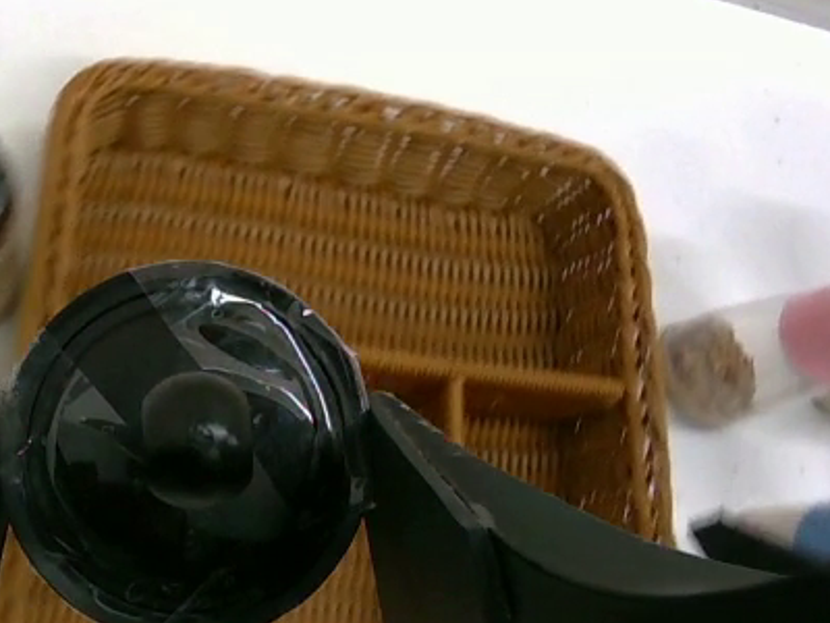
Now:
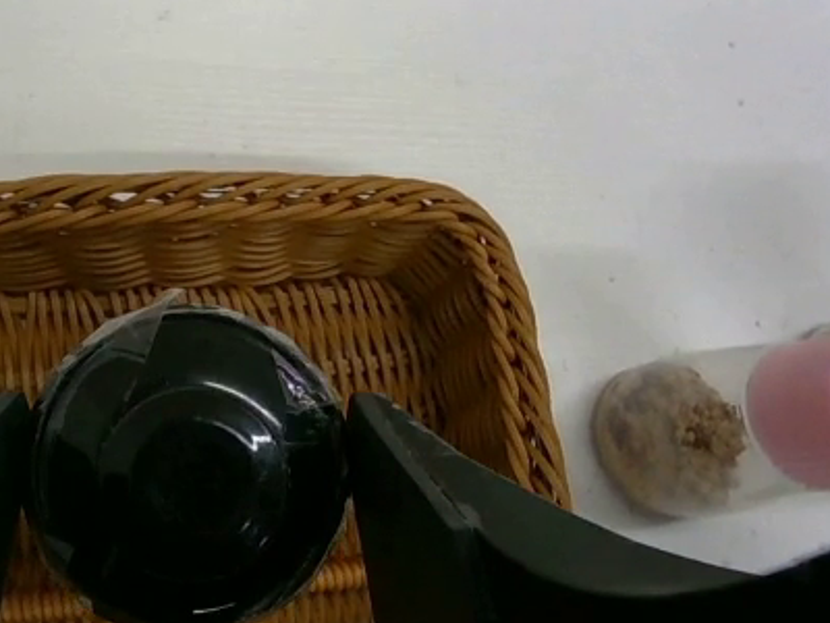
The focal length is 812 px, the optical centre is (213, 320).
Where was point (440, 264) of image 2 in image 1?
[581, 209]
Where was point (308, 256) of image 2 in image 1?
[489, 187]
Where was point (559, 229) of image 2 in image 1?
[646, 218]
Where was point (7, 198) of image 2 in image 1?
[320, 94]
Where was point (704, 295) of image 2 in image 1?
[740, 285]
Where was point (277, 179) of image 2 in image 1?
[491, 121]
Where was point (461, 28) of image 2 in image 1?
[593, 67]
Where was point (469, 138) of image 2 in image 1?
[591, 143]
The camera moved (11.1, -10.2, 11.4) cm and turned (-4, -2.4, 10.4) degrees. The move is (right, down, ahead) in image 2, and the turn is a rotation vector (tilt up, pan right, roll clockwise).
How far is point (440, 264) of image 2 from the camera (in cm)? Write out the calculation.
Match in image 1: (581, 209)
Lens distortion: small
Corrected for the turn = (581, 209) rotated by (4, 2.4, -10.4) degrees = (596, 78)
Disparity in y = 78 - 264 = -186 px
Pixels from centre = 78 - 320 = -242 px
Depth = (focal length * move down - pixels from centre * move ahead) / disparity = (812 * (-10.2) - (-242) * 11.4) / (-186) = (-8282.4 - (-2758.8)) / (-186) = -5523.6 / (-186) = 29.7 cm
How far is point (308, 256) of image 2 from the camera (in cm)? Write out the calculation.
Match in image 1: (489, 187)
Lens distortion: small
Corrected for the turn = (489, 187) rotated by (4, 2.4, -10.4) degrees = (497, 73)
Disparity in x = 497 - 308 = 189 px
Pixels from centre = 497 - 213 = 284 px
Depth = (focal length * move right - pixels from centre * move ahead) / disparity = (812 * 11.1 - 284 * 11.4) / 189 = (9013.2 - 3237.6) / 189 = 5775.6 / 189 = 30.6 cm
